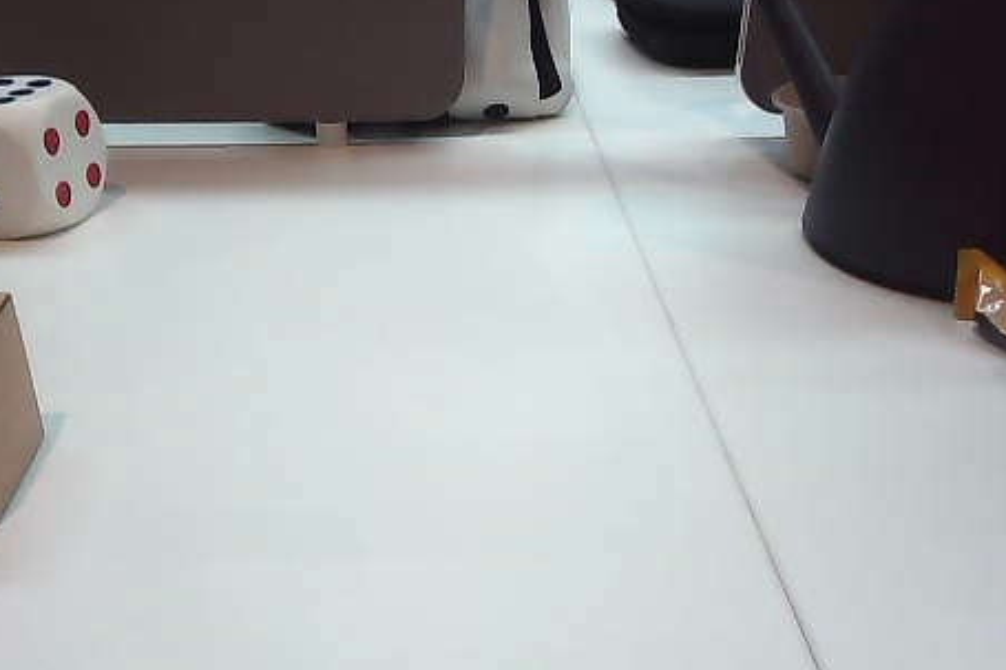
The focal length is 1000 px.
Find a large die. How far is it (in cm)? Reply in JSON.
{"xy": [14, 164], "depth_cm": 58.0}
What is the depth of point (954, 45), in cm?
47.7
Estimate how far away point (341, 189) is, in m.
0.678
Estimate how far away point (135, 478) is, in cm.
39.1
